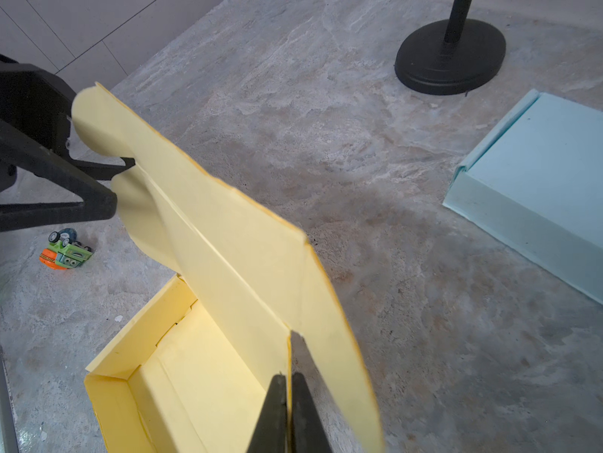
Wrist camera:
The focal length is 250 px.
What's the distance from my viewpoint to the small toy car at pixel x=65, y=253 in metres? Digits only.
0.276
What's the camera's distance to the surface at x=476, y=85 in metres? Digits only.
0.313
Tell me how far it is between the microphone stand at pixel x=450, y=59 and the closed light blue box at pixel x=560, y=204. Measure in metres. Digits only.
0.207
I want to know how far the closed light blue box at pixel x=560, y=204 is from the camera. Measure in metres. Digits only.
0.195
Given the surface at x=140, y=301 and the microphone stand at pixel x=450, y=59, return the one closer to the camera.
surface at x=140, y=301
